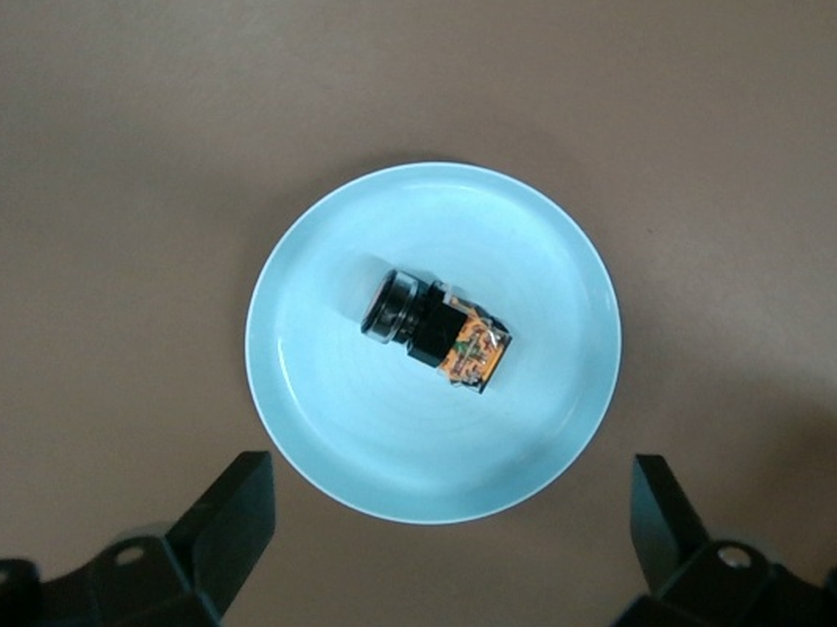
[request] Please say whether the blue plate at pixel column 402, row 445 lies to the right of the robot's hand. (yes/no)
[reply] no
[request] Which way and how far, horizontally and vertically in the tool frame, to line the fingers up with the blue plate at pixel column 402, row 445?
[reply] left 3.7cm, down 5.3cm
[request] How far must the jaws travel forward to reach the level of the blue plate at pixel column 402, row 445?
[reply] ~15.6cm
